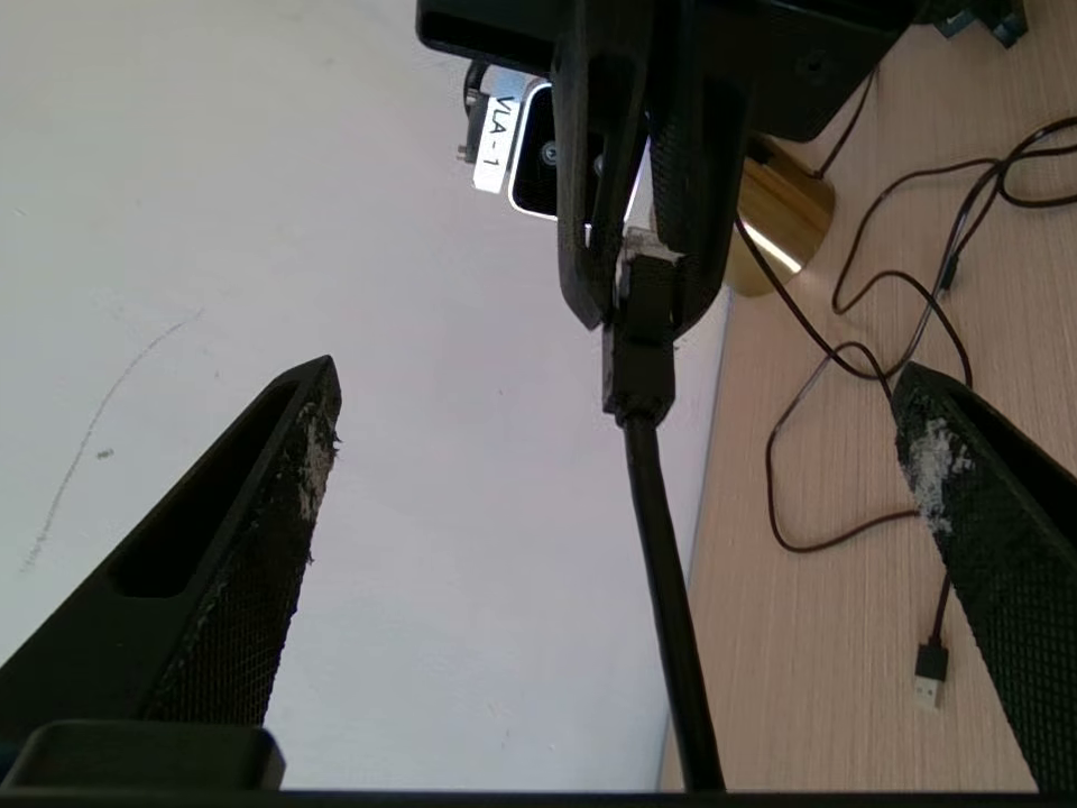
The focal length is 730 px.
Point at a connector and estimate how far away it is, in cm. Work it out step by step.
Position in the image: (931, 663)
Endpoints: (925, 708), (935, 642)
Size in pixels = √((935 - 925)² + (708 - 642)²) = 67 px
True size ≈ 3.2 cm
Distance from the camera = focal length × true size / size in pixels = 730 × 3.2 / 67 = 34.9 cm
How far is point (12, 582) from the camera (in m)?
0.321
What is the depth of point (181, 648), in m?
0.064
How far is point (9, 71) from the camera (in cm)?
38.9
